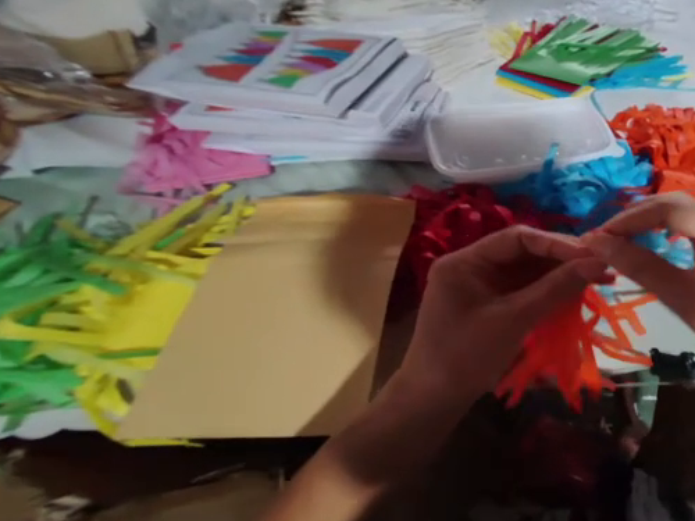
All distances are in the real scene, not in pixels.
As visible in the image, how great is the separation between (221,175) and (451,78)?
1.067 feet

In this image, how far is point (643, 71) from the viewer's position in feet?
1.592

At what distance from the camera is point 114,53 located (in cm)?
77.9

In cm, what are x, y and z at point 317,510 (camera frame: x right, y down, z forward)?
(-0.8, 16.5, 28.0)

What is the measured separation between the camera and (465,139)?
47.2cm

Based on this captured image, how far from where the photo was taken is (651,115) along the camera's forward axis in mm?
432

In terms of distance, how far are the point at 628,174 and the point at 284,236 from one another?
0.350m

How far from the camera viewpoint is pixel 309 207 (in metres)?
0.506

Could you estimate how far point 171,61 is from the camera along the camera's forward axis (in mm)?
581

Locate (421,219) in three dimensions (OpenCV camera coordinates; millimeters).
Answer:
(66, -51, 450)

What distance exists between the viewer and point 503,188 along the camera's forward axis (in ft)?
1.404

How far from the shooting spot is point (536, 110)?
1.513ft

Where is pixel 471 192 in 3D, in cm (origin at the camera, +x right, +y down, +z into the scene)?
(11.5, -9.0, 44.8)

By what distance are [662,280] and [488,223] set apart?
226 mm

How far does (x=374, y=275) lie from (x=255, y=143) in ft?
0.943

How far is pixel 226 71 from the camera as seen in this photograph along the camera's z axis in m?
0.523
